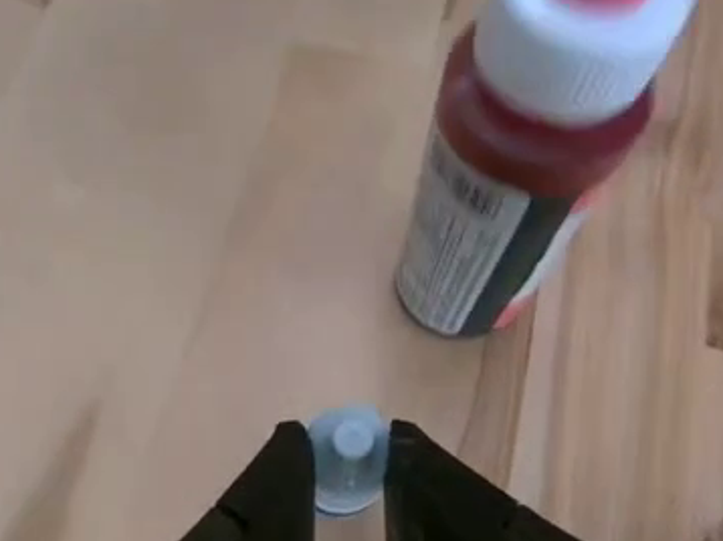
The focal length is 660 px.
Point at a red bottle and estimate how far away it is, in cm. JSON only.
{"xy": [558, 53], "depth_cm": 8.9}
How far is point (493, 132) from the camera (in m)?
0.103
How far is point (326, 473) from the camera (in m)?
0.099
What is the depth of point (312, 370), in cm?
16.9
